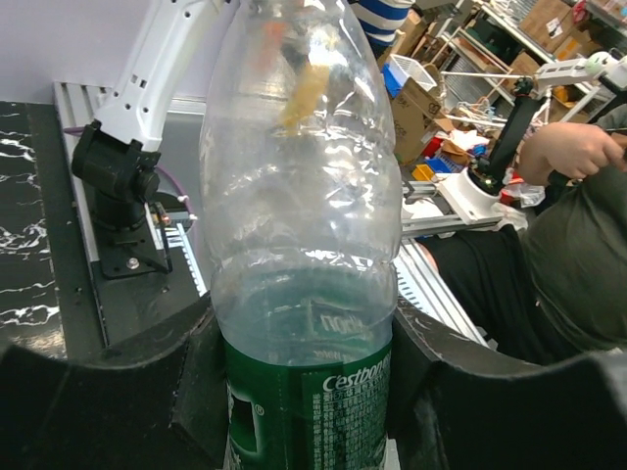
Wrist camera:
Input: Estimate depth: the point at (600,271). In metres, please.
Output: About 0.779 metres.
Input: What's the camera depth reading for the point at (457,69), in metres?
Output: I'd say 3.761 metres.
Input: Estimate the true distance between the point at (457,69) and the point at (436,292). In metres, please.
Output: Close to 3.705 metres.
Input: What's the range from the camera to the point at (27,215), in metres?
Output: It's 0.487 metres away.
